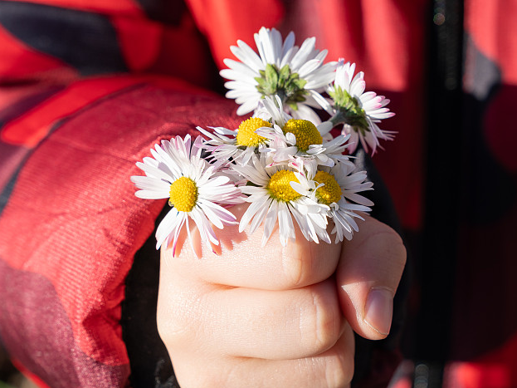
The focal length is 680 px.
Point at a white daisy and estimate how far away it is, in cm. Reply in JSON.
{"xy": [186, 190], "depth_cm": 15.3}
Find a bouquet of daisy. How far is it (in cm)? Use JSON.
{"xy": [273, 149], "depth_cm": 14.5}
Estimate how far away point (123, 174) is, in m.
0.191
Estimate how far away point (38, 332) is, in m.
0.199
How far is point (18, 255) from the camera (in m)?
0.204
